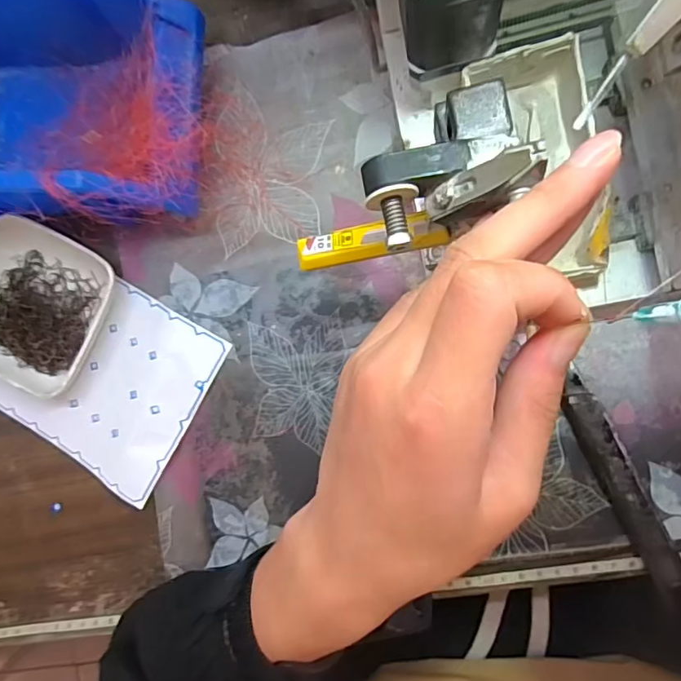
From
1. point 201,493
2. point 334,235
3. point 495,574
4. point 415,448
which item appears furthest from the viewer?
point 201,493

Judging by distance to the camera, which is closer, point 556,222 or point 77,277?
point 556,222

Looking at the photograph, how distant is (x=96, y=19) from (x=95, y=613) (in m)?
0.363

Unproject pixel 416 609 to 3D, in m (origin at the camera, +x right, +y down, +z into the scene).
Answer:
(0.039, 0.135, 0.254)

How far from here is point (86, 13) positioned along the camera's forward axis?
0.302m

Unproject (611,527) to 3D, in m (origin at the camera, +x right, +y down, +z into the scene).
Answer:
(0.152, 0.105, 0.287)

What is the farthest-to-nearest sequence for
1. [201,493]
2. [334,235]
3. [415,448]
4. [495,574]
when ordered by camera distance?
1. [201,493]
2. [495,574]
3. [334,235]
4. [415,448]

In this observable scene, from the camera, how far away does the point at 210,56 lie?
34.2 centimetres

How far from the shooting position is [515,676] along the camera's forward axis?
1.152 ft

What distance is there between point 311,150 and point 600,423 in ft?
0.764

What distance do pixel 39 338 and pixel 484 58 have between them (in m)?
0.308

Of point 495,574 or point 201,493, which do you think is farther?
point 201,493

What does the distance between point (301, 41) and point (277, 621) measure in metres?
0.327

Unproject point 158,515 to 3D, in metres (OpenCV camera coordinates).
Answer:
(-0.114, 0.112, 0.324)

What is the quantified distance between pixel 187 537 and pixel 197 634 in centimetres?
8.9

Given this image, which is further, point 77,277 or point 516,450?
point 77,277

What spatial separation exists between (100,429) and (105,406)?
0.015 metres

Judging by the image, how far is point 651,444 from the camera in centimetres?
28.8

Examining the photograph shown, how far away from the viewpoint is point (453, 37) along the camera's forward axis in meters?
0.240

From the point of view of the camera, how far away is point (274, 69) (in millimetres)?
338

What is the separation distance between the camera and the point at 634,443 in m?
0.289

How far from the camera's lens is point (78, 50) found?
1.083 ft

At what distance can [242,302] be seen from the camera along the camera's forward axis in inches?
13.00
